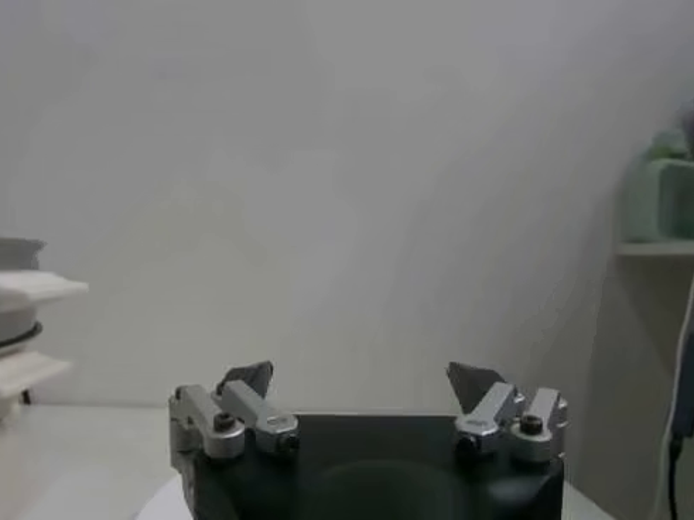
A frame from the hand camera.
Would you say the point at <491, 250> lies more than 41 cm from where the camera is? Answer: yes
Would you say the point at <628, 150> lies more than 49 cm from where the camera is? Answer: yes
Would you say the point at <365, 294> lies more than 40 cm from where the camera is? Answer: yes
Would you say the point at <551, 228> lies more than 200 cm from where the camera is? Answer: no
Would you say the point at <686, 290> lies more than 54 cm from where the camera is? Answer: yes
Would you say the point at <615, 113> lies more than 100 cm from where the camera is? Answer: no
